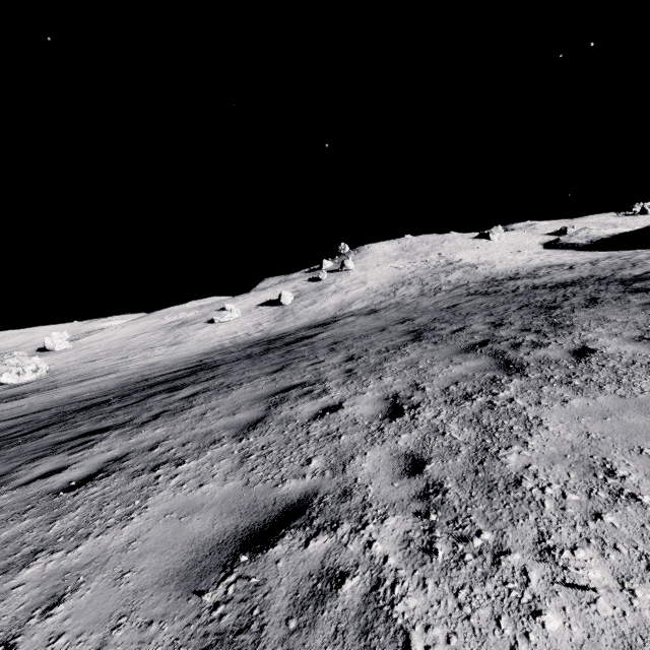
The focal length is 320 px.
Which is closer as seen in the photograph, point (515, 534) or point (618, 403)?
point (515, 534)

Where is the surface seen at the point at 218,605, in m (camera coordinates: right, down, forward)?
(-0.65, 1.73, 2.00)

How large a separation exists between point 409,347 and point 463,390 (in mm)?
3658

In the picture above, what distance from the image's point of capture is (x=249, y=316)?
4597 centimetres

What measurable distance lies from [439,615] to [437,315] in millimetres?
13510

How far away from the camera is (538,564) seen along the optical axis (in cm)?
188

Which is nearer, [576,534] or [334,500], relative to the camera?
[576,534]

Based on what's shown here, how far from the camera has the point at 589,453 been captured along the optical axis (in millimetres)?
2721

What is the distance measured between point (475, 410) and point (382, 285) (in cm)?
4311

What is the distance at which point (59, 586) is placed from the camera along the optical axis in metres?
2.39

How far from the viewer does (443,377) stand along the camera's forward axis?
17.6 ft

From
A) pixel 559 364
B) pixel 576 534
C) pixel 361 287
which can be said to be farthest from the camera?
pixel 361 287

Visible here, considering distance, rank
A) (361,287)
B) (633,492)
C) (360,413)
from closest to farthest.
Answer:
(633,492) < (360,413) < (361,287)

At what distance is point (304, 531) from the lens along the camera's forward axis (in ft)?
8.09

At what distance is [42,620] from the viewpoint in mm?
2139

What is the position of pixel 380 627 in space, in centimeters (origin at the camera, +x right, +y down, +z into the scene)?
(29, 159, 171)

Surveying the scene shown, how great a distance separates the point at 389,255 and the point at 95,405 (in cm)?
6835

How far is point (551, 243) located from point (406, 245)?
2922cm

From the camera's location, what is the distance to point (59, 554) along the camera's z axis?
9.07 ft

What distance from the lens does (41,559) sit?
2.75 meters

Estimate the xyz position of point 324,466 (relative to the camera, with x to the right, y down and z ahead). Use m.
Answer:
(-0.01, 1.45, 3.34)

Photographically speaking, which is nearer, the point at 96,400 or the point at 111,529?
the point at 111,529

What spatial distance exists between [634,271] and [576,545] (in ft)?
56.0
